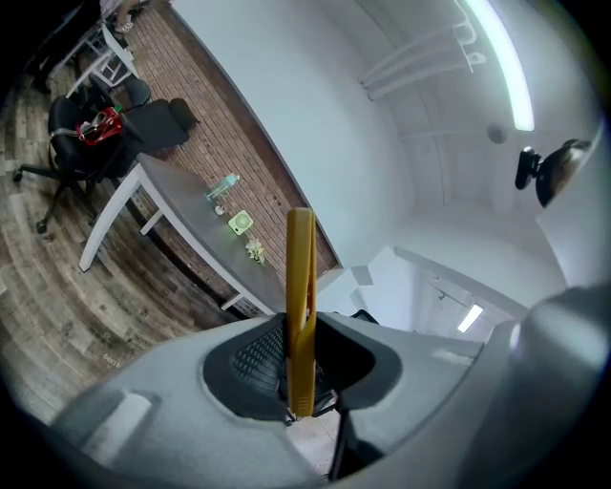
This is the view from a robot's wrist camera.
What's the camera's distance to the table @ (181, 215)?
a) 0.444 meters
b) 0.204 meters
a

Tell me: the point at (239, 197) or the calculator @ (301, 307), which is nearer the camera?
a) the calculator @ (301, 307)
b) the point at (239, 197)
a

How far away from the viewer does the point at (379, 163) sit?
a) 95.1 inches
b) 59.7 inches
b

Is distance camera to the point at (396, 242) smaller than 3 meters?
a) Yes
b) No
a

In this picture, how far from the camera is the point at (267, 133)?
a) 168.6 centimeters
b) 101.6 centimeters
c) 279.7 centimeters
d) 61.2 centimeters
b

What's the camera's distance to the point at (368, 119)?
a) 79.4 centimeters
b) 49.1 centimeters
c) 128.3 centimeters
c

